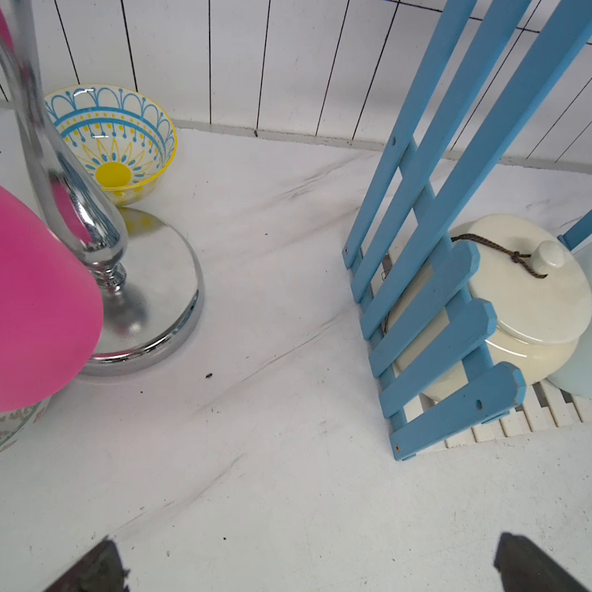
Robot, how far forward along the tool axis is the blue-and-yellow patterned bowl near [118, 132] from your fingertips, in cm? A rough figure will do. 35 cm
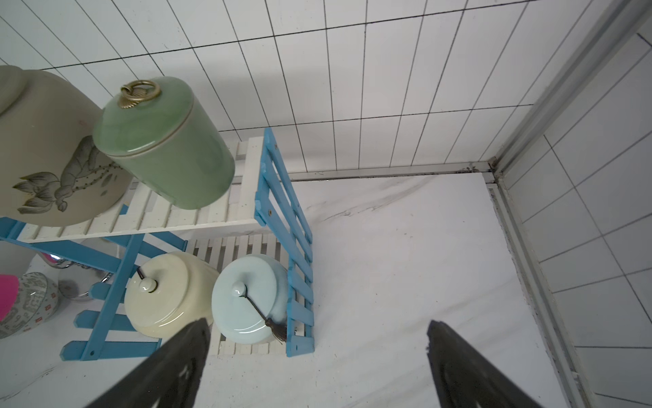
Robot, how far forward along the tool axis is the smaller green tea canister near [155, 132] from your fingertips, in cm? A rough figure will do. 10 cm
